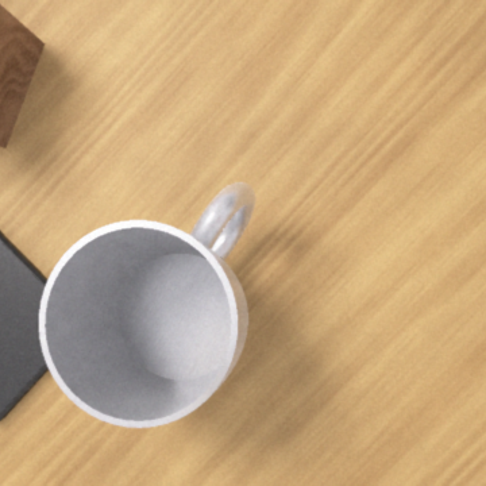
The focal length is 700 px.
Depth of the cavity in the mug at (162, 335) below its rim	8 cm
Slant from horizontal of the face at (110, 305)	83°
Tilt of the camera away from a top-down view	8°
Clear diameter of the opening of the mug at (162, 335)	7 cm
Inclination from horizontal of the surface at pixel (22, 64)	90°
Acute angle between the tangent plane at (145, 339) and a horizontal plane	0°
